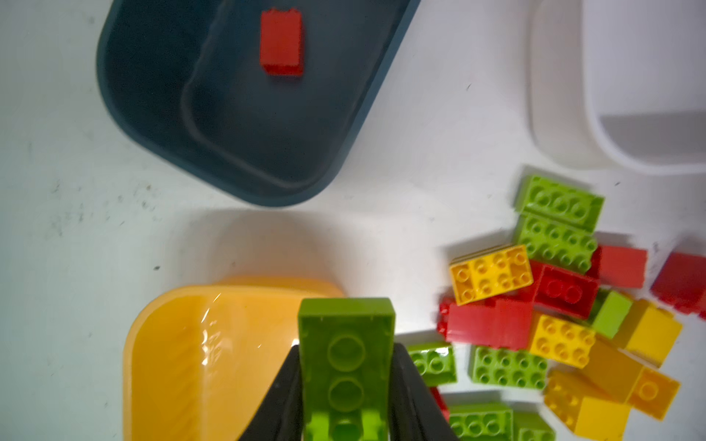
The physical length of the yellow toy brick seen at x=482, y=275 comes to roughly 6 centimeters.
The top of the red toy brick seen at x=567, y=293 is 2 centimeters above the table.
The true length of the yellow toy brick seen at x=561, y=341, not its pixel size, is 5 centimeters.
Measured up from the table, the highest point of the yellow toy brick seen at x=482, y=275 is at 2 centimeters.
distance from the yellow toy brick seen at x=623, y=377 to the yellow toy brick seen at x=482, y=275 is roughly 13 centimeters
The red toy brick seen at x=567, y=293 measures 3 centimeters across.
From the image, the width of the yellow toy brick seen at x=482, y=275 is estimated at 3 centimeters.
